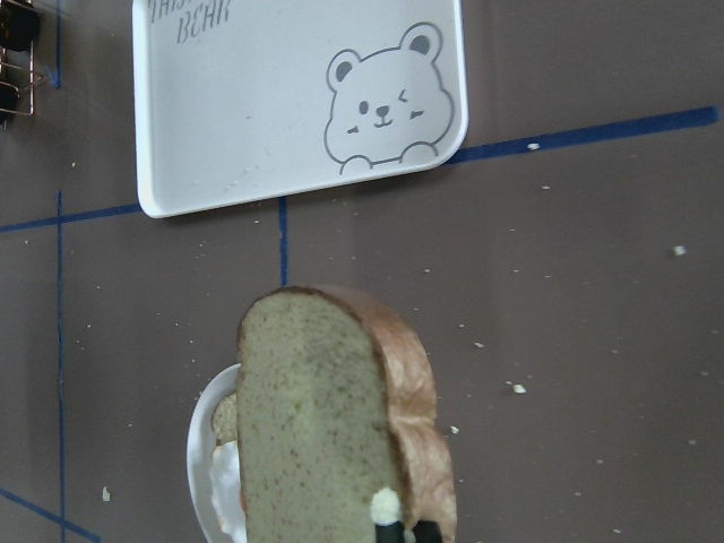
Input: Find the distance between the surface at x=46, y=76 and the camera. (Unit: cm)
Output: It's 71.1 cm away.
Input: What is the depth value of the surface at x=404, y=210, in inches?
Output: I'd say 15.5 in.
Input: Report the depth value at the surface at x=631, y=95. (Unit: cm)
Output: Estimated at 30.8 cm.
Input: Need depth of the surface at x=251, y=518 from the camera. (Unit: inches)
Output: 8.0 in, roughly.
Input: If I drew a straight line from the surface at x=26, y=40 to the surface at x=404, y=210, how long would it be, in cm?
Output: About 66.1 cm.
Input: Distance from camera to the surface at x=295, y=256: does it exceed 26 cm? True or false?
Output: True.
